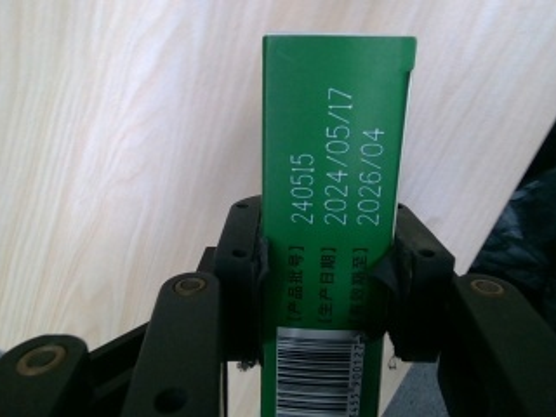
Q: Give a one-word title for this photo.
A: Packaging
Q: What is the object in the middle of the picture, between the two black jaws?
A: It is a green box with printed dates and a barcode on it.
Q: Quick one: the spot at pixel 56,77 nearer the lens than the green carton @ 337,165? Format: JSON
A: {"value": false}
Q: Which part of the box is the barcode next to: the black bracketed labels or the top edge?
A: The barcode is next to the black bracketed labels, just below them in the picture.
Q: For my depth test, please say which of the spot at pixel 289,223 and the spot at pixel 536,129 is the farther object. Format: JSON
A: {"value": "spot at pixel 536,129"}
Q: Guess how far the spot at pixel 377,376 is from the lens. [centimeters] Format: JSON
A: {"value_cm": 9}
